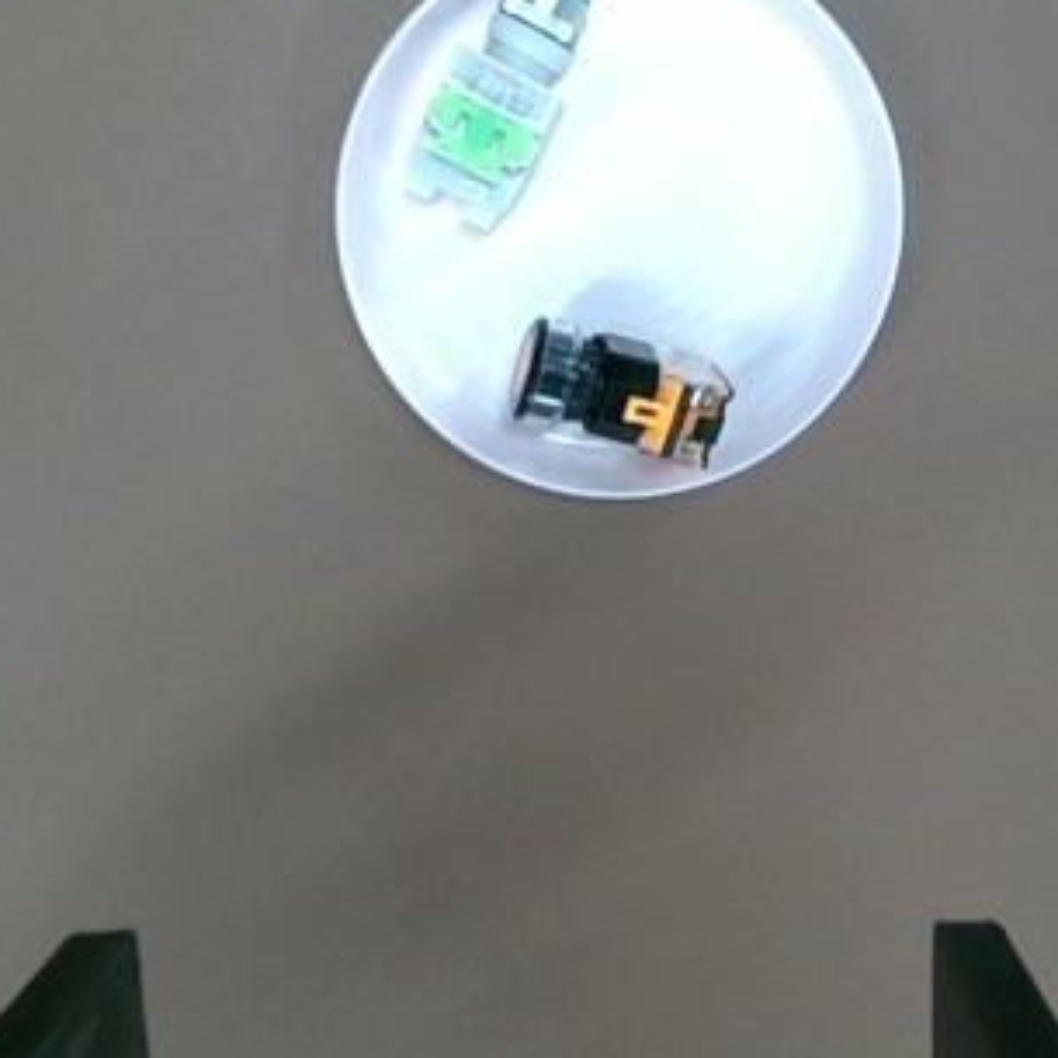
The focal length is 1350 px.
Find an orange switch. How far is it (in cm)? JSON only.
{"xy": [622, 390], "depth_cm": 43.1}
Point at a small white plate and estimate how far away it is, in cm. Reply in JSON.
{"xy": [744, 147], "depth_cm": 44.5}
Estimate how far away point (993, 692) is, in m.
0.495
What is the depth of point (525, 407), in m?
0.432
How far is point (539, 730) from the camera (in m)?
0.493
